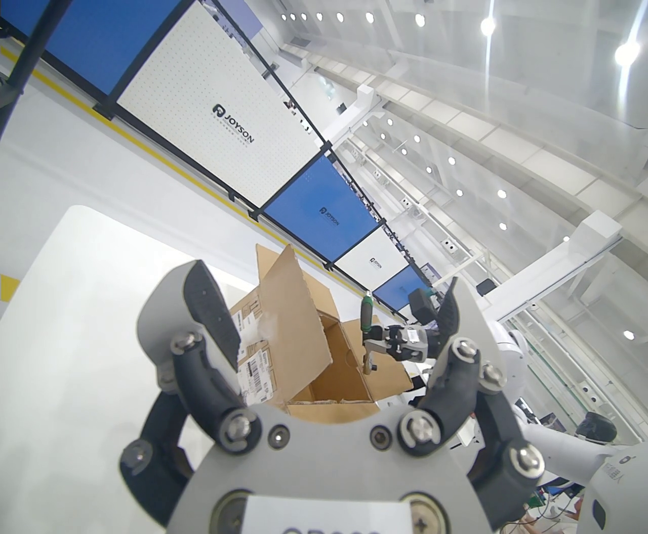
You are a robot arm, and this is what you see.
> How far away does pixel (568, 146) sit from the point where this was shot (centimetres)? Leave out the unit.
509.0
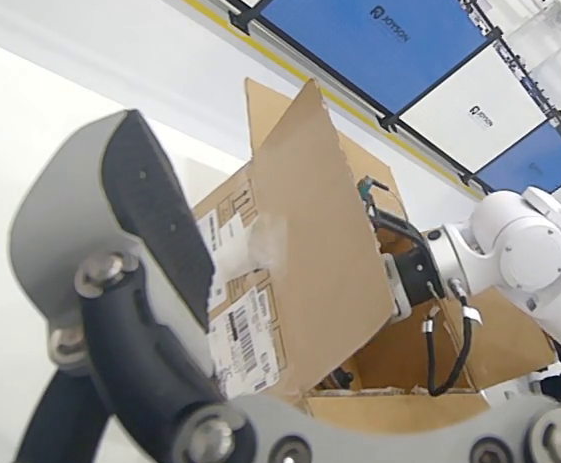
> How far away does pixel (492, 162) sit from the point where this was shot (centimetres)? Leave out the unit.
457.6
